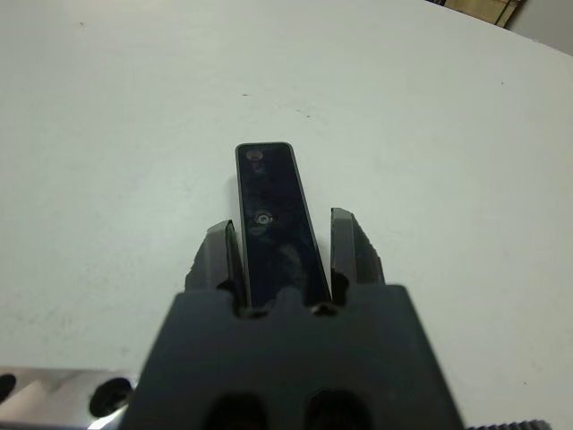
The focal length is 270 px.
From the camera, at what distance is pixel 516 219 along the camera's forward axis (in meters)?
0.172

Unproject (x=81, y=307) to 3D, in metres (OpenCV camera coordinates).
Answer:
(-0.088, 0.032, 0.107)

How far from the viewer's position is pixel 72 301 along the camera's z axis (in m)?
0.108

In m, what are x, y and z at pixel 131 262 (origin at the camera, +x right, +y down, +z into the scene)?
(-0.074, 0.014, 0.120)

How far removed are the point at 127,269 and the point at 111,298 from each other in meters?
0.014

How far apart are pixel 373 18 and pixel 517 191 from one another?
0.252 m

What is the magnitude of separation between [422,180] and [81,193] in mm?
197

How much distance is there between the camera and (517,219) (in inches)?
6.77

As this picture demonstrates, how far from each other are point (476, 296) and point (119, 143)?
0.215m

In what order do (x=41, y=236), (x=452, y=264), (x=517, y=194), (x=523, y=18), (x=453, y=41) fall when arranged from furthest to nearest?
1. (x=523, y=18)
2. (x=453, y=41)
3. (x=517, y=194)
4. (x=452, y=264)
5. (x=41, y=236)

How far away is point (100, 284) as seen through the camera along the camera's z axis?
113 mm

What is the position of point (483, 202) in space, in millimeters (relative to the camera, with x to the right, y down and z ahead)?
(124, -18, 175)

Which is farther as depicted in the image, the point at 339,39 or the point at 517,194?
the point at 339,39

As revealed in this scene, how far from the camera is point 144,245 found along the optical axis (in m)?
0.125

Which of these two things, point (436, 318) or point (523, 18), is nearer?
point (436, 318)

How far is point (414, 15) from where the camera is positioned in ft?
1.071

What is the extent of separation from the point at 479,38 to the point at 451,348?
38.4 centimetres

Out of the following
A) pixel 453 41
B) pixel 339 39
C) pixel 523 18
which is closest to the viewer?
pixel 339 39

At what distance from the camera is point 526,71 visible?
29.5 centimetres

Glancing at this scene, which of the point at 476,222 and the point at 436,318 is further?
the point at 476,222

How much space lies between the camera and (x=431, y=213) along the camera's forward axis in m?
0.163

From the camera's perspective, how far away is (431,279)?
0.140m

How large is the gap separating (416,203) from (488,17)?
2.530 metres
